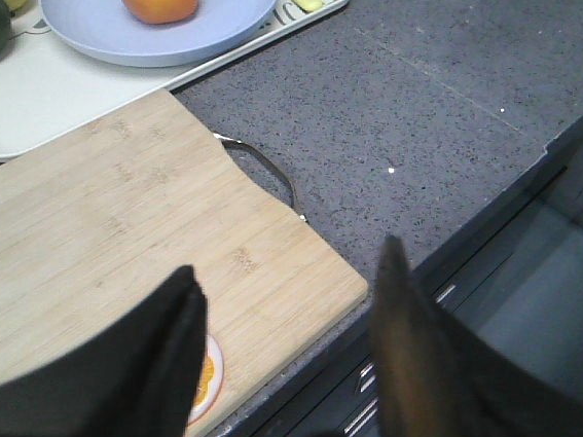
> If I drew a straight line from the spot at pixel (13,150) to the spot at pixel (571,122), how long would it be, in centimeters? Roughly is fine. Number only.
44
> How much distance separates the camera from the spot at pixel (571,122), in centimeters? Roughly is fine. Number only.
40
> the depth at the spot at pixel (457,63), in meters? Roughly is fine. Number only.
0.45
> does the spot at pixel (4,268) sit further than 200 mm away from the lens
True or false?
True.
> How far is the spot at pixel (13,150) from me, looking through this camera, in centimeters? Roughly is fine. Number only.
39
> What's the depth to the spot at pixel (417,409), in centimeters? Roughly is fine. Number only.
9
